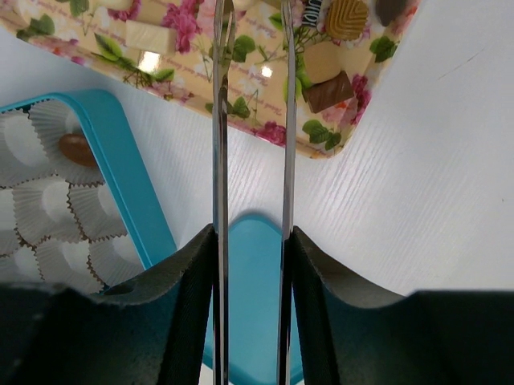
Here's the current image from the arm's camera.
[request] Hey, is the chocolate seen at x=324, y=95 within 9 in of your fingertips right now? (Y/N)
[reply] Y
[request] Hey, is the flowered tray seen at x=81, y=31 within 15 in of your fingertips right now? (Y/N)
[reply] Y
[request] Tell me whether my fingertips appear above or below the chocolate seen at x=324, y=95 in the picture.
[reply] below
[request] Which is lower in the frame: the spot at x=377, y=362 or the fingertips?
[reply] the spot at x=377, y=362
